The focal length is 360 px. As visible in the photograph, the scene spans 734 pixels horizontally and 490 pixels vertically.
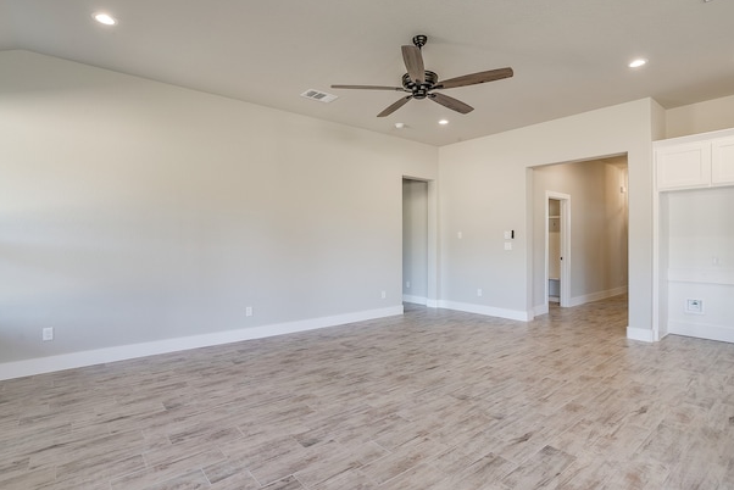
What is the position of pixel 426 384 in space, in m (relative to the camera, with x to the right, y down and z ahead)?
(0.55, 1.29, 3.34)

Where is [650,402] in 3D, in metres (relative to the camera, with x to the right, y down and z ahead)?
(2.31, 1.29, 2.94)

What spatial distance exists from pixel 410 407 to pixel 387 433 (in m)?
0.44

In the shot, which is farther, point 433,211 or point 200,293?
point 433,211

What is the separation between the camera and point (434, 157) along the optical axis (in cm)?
712

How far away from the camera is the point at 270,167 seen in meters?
5.00

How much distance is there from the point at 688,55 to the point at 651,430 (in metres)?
3.56

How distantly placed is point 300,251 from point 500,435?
3.60m

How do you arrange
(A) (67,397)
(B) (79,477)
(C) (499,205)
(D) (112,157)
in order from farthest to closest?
(C) (499,205) > (D) (112,157) > (A) (67,397) > (B) (79,477)

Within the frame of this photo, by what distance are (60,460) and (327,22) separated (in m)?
3.63

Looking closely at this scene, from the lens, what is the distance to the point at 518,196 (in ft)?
19.9

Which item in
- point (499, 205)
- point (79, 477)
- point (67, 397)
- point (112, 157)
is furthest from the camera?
point (499, 205)

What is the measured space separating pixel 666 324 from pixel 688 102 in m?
3.02

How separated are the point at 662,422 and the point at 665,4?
10.4ft

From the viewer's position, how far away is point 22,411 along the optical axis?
2814 mm

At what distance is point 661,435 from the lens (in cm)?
244

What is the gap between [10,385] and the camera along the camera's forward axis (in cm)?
329

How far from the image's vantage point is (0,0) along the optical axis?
270cm

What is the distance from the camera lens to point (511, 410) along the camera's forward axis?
2822mm

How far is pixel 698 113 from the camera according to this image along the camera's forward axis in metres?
4.86

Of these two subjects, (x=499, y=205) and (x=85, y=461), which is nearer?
(x=85, y=461)

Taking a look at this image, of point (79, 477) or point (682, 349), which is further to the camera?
point (682, 349)

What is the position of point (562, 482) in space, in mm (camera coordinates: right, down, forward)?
(1076, 1304, 1980)
